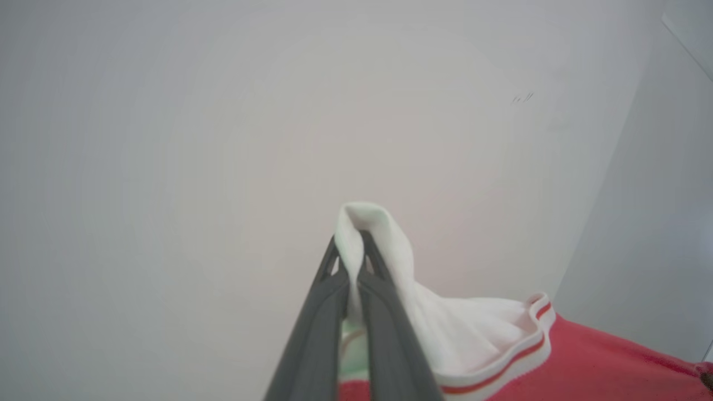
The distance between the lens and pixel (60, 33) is 9.9 inches.
